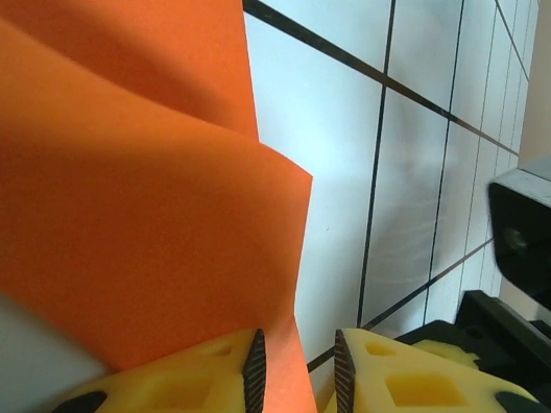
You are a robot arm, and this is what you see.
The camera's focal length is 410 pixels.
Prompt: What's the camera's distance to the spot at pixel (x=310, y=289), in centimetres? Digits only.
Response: 13.0

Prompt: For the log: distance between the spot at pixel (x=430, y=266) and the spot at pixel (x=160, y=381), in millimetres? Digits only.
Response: 205

